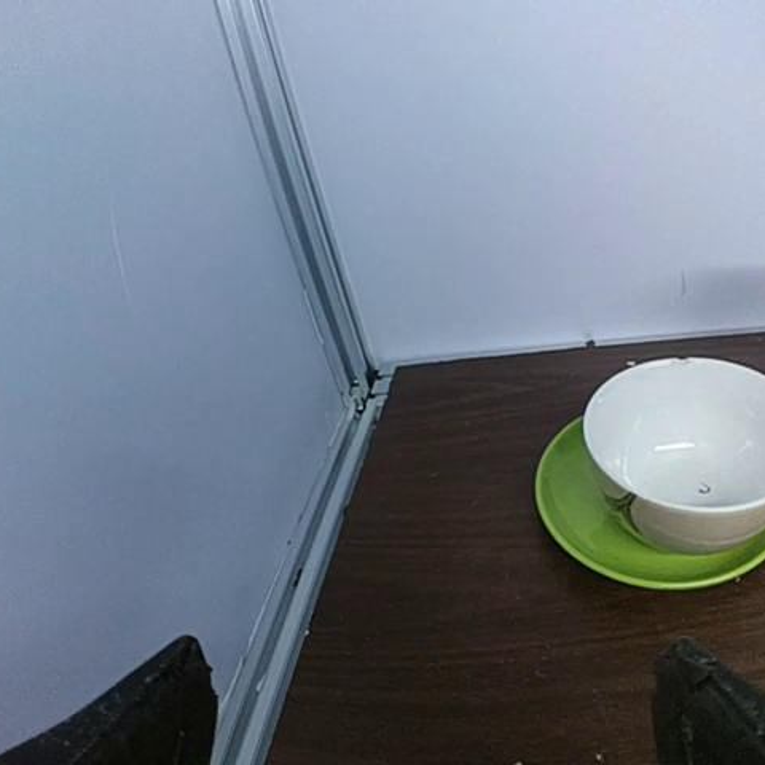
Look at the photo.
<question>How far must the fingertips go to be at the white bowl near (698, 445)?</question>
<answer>The white bowl near (698, 445) is 24.5 cm away.</answer>
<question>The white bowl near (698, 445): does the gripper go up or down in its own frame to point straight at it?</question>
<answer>The gripper should go down.</answer>
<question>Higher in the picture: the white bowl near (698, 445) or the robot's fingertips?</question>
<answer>The white bowl near (698, 445) is higher in the picture.</answer>
